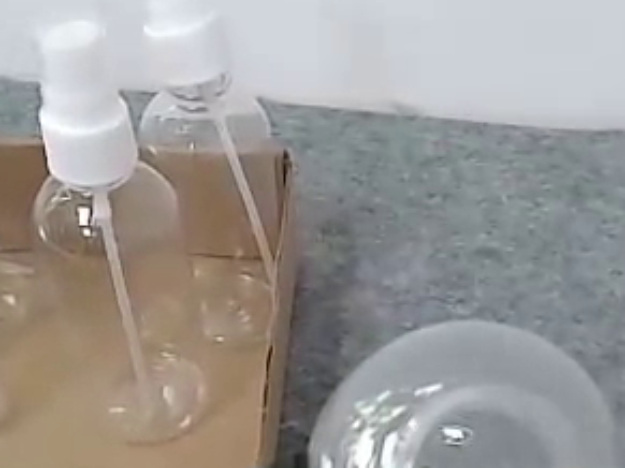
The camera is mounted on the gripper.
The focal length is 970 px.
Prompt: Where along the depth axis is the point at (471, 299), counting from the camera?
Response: 37.7 centimetres

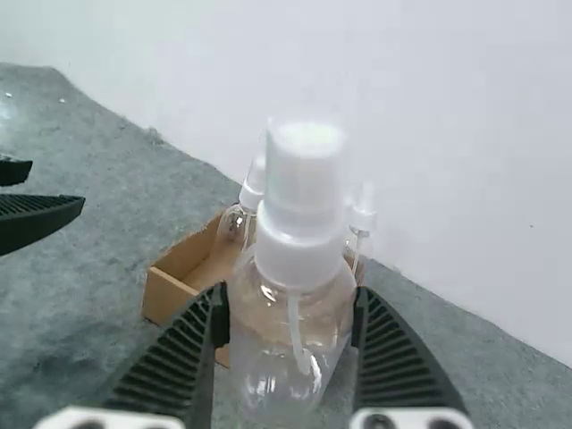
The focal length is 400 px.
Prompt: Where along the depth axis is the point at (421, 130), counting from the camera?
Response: 46.2 centimetres

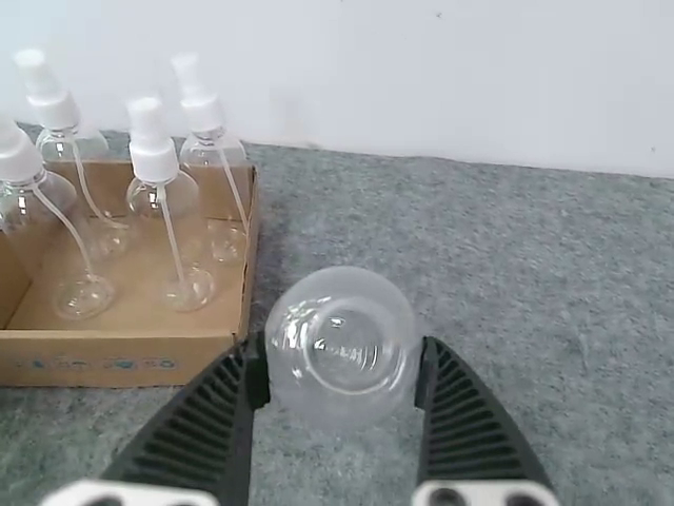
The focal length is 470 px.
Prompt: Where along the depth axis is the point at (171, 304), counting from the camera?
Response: 32.1 centimetres

